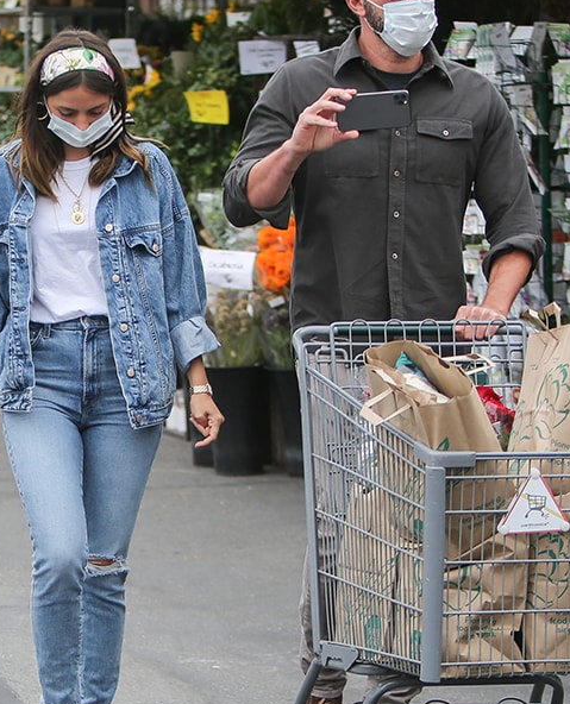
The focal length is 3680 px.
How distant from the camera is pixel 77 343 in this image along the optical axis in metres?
9.39

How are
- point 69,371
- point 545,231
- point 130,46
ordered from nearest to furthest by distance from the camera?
point 69,371, point 545,231, point 130,46

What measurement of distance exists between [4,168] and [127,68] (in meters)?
12.0

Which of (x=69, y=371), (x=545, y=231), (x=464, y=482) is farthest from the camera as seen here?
(x=545, y=231)

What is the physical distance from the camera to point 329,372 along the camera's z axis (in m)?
9.02

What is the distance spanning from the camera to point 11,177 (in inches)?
373

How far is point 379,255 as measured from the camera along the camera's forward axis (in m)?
9.62

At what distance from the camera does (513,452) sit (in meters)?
8.07

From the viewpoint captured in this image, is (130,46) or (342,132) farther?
(130,46)

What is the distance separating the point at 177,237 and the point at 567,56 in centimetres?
672

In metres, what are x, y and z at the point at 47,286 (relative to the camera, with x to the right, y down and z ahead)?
(-0.61, -0.17, 9.45)

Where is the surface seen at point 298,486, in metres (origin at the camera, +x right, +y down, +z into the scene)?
(0.06, 0.65, 17.76)

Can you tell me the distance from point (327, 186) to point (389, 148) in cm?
19

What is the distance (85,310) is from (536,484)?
6.32ft

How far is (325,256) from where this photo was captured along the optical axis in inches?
383

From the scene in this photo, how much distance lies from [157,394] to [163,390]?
0.06m

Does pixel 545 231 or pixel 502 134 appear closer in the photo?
pixel 502 134

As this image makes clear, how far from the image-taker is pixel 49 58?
940 cm

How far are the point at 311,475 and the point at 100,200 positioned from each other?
119 centimetres

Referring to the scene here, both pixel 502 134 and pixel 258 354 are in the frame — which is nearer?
pixel 502 134

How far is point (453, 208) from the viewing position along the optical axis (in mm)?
9751

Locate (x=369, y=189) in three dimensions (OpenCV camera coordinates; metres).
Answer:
(0.22, -0.42, 9.56)

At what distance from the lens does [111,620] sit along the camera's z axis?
31.4 feet
